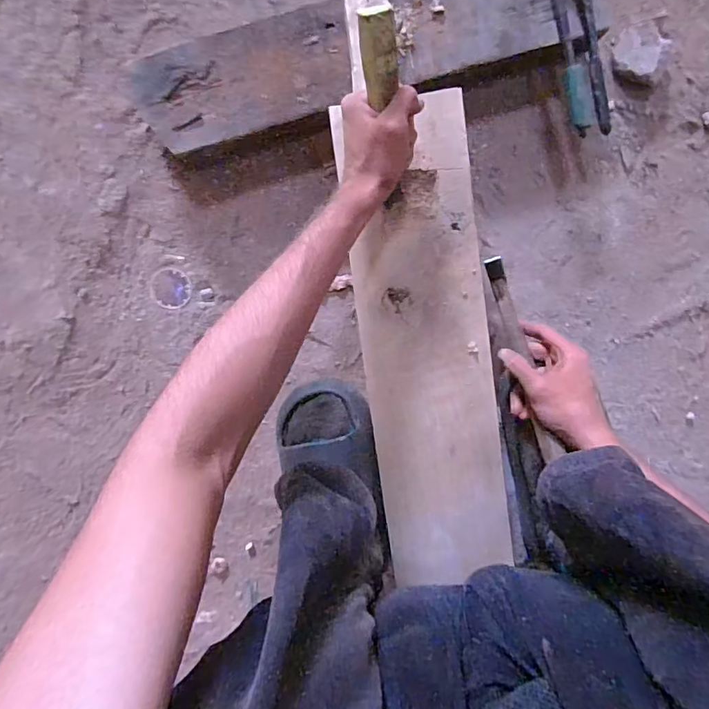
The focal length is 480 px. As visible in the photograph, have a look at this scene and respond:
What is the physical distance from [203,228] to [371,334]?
0.278 m

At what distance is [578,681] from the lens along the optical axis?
14.74 inches

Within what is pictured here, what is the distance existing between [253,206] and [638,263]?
19.55 inches

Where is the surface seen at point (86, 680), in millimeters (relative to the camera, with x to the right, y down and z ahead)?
(-98, 118, 200)

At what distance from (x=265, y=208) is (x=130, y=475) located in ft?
1.369

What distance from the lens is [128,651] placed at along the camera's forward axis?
20.9 cm

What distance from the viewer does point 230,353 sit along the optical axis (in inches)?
12.85

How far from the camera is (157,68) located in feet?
1.598

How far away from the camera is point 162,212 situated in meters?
0.610

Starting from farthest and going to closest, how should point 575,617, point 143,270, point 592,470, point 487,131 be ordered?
1. point 143,270
2. point 487,131
3. point 575,617
4. point 592,470

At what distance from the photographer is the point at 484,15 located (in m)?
0.469

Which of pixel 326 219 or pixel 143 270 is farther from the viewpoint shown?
pixel 143 270

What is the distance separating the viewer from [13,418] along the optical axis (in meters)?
0.685

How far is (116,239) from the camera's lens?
2.032ft

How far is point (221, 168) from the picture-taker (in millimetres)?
591

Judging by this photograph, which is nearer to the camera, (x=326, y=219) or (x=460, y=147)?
(x=326, y=219)

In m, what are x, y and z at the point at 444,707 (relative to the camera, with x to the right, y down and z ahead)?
(0.068, 0.256, 0.392)

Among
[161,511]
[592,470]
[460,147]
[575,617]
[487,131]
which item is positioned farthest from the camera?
[487,131]

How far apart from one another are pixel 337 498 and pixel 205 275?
1.201 ft

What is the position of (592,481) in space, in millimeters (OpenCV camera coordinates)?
(172, 88, 355)

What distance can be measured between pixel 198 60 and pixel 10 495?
0.632 m

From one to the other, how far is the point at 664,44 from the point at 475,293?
373mm
